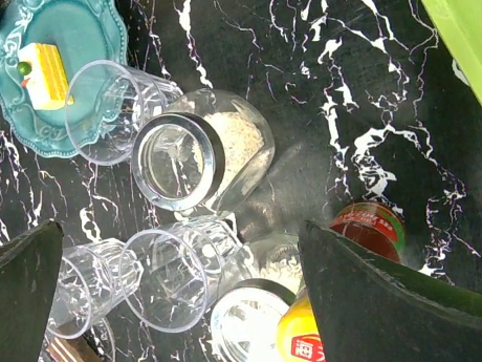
Going to the cake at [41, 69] and then back again, does the gripper move rightward first, in the camera's view? No
Would the centre of the photo get closer to the plate at [60, 4] if the plate at [60, 4] were nudged slightly leftward? No
